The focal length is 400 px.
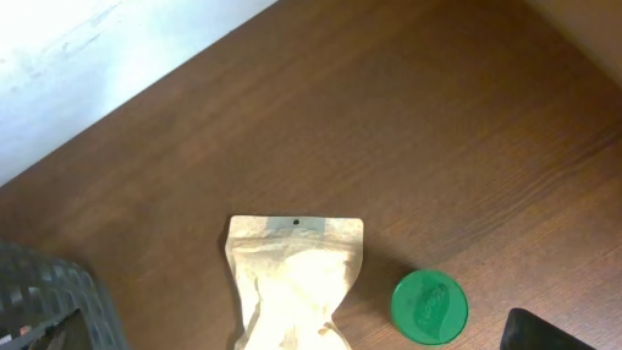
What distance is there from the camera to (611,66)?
466 mm

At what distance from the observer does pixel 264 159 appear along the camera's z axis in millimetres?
506

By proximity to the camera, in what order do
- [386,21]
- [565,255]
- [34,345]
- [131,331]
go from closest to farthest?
[34,345], [565,255], [131,331], [386,21]

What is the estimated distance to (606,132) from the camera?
17.76 inches

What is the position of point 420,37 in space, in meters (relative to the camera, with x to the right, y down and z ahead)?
(0.143, -0.179, 0.525)

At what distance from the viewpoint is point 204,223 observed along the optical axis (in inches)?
19.37

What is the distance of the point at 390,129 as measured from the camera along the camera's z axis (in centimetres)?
49.3

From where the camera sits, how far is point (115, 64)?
506mm

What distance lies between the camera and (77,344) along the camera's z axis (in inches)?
3.35

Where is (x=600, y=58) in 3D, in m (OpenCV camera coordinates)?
(0.338, -0.136, 0.472)

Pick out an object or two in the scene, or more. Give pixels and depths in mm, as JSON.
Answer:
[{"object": "cream pouch", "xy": [293, 309], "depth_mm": 405}, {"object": "green-lidded jar", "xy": [428, 306], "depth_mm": 348}]

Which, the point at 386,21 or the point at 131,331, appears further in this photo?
the point at 386,21

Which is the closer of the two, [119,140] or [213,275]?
[213,275]

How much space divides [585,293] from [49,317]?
52.1 cm

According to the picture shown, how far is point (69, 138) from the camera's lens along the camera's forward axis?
56.1 centimetres

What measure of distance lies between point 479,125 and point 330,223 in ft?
0.694

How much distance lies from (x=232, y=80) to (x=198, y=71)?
0.183 ft

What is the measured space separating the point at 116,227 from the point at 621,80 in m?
0.636
